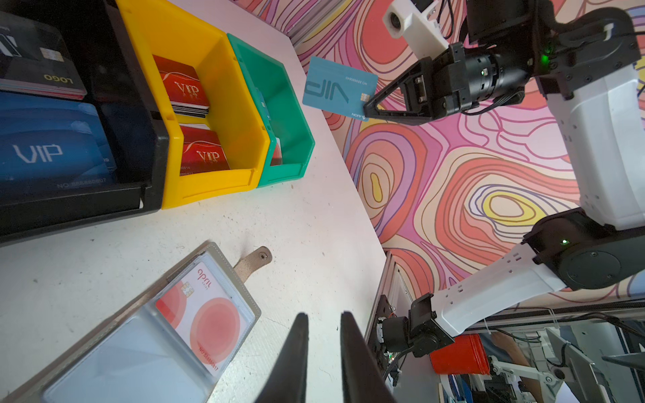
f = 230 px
the light blue card at (339, 87) depth:
27.9 centimeters
sensor-to-green bin at (263, 70) distance:
36.6 centimeters
the green bin at (263, 70) → the yellow bin at (166, 32) length:
14.6 centimeters
the light blue card at (339, 87) overall length:
8.3 centimeters
depth at the yellow bin at (166, 32):
24.1 centimeters
